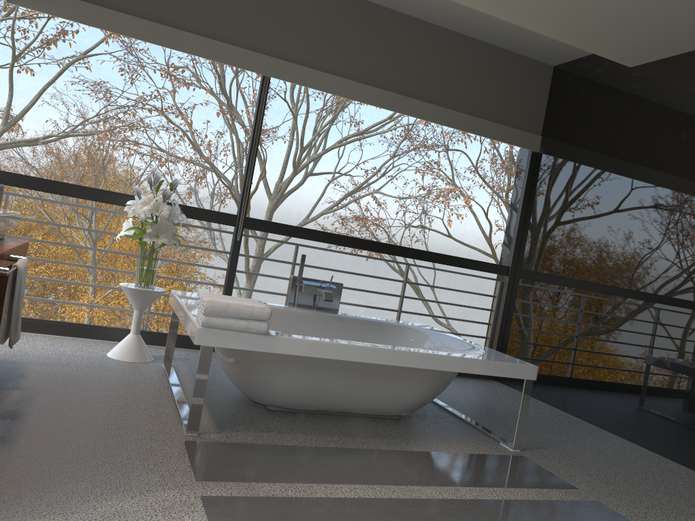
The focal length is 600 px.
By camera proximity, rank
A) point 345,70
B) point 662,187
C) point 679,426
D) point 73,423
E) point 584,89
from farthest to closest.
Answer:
point 584,89
point 345,70
point 662,187
point 679,426
point 73,423

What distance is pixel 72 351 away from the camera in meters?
3.91

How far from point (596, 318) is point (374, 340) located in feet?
5.84

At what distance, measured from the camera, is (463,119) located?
17.4 ft

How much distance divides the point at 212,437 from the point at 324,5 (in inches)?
137

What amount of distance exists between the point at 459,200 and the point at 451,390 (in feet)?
10.4

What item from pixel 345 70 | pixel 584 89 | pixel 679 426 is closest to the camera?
pixel 679 426

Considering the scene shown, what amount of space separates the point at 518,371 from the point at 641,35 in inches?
99.5

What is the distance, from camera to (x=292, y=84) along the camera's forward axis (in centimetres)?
1836

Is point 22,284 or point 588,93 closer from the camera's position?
point 22,284

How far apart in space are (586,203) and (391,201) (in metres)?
2.46

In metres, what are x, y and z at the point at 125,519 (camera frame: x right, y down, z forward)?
(-0.71, 0.84, 1.92)

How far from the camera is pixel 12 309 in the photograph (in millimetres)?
2442

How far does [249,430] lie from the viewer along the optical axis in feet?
9.81

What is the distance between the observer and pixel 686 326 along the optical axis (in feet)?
12.9

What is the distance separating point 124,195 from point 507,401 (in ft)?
11.0

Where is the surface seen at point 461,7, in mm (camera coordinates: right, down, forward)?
(897, -1940, 4718)

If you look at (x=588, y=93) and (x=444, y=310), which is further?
(x=444, y=310)

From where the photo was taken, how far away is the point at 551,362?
16.5ft

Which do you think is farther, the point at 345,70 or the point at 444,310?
the point at 444,310

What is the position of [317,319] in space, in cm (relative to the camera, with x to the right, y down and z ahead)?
(-20, 45, 417)

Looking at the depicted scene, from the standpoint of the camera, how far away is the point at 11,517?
1812 mm

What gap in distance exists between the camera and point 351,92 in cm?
491
